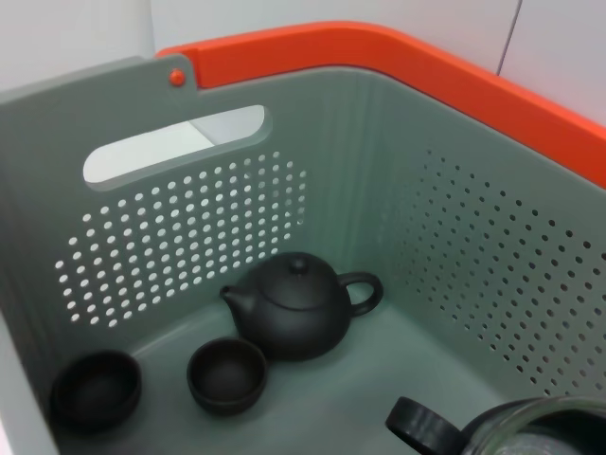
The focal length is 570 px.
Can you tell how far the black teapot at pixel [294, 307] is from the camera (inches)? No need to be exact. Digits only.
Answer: 14
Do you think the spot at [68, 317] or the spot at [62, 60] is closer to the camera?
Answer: spot at [68, 317]
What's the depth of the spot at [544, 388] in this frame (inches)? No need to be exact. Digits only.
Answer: 14
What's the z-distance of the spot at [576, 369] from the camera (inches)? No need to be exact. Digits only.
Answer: 13
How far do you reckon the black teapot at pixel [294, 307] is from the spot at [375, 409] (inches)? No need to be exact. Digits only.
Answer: 3
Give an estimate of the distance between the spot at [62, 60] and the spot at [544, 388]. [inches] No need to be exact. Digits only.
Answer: 21
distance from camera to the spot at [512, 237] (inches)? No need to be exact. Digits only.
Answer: 13
